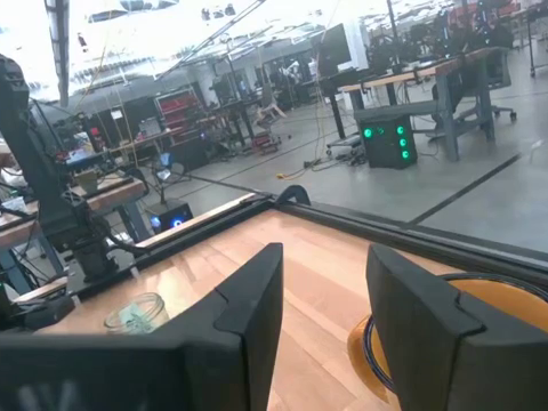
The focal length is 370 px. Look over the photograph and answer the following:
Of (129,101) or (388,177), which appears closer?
(388,177)

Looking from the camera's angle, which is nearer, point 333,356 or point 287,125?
point 333,356

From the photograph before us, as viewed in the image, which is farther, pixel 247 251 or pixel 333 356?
pixel 247 251

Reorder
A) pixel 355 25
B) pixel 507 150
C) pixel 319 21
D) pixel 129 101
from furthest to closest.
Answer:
1. pixel 319 21
2. pixel 129 101
3. pixel 355 25
4. pixel 507 150

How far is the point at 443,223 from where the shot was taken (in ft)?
7.33

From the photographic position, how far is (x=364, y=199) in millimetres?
2978

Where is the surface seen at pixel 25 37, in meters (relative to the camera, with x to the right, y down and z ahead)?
(-2.532, -1.722, 3.830)

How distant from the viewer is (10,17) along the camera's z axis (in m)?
3.76

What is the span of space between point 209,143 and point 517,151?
347.9 centimetres

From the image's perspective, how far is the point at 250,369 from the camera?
63mm

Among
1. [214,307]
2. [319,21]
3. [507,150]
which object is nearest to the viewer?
[214,307]

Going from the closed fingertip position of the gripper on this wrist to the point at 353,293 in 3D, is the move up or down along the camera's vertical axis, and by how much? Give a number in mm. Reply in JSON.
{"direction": "down", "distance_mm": 84}

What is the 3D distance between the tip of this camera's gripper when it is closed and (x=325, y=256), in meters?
0.43

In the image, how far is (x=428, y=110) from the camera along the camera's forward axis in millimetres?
3241

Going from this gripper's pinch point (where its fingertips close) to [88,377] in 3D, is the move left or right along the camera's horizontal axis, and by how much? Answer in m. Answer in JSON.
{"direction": "left", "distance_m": 0.033}

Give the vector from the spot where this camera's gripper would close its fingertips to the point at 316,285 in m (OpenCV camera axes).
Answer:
(0.038, 0.083, 0.351)

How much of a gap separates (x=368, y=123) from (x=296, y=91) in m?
1.72

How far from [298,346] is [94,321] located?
0.36 m

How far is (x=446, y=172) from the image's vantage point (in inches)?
117.65

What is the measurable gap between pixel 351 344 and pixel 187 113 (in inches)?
187.15

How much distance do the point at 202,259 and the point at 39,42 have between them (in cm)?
434.3

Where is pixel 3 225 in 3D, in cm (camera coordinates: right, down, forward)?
(-127.6, 9.4, 178.8)

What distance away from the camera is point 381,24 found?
3.37 m

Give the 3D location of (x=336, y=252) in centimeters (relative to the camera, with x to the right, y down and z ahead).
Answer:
(9.0, 6.8, 52.5)

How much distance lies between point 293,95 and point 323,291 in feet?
15.79

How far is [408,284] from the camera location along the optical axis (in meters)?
0.08

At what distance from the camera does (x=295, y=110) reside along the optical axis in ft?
16.48
